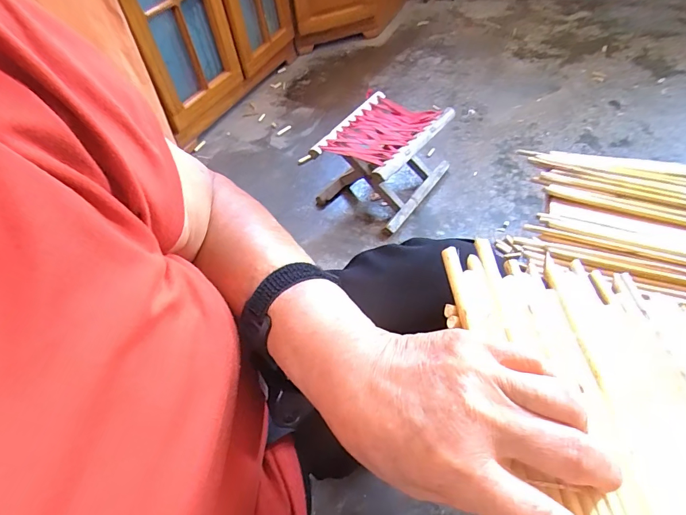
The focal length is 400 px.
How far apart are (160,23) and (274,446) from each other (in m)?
1.134

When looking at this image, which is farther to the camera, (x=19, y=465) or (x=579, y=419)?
(x=579, y=419)

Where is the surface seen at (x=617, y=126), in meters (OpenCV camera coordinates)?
(0.790, -0.378, 1.139)

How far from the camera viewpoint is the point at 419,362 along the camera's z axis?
0.651ft

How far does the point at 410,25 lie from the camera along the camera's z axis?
1713mm

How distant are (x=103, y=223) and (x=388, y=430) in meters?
0.167

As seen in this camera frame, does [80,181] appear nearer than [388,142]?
Yes

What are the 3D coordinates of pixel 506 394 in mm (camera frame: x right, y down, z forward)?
(73, 61, 177)

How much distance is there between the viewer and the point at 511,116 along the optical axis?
1.232 metres

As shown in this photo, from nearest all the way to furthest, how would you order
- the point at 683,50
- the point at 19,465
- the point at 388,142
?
1. the point at 19,465
2. the point at 388,142
3. the point at 683,50

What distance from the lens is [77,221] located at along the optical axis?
0.176m

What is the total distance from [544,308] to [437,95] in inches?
49.13

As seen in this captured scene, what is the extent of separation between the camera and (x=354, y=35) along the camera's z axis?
1.651 meters

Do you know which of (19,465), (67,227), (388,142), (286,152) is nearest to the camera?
(19,465)

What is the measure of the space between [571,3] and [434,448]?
227.3 centimetres

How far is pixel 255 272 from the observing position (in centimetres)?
27.2

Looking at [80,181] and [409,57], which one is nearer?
[80,181]

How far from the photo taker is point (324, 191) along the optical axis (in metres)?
1.056

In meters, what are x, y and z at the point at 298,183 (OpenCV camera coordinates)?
(-0.124, -0.208, 1.104)

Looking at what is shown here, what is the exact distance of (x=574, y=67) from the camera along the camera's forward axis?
4.579ft

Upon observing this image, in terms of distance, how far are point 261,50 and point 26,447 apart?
4.608 feet

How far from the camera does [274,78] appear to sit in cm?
147.2

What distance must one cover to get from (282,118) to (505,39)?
1.029 m
